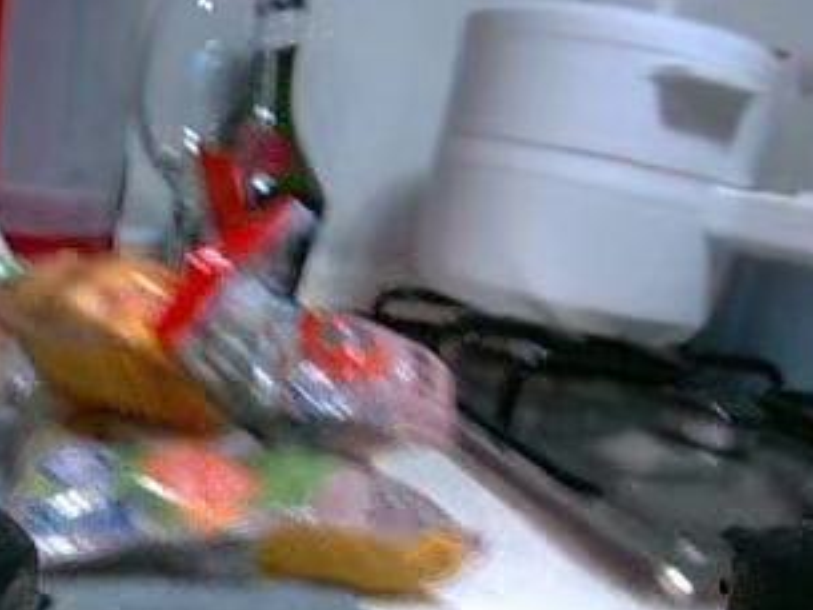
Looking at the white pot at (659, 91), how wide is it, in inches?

3.0 inches

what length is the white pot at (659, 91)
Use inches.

7.0 inches

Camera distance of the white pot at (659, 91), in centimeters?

56.4 centimeters

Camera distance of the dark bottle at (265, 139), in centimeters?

66.0 centimeters

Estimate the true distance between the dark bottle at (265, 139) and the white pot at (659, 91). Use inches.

9.1 inches

